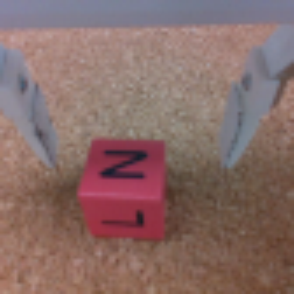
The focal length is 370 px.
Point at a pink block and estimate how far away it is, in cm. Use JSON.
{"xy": [124, 190], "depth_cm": 14.3}
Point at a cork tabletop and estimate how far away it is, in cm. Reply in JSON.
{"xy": [159, 54], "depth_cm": 26.9}
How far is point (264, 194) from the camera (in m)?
0.185
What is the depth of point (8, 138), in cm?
21.9
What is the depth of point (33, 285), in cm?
15.8
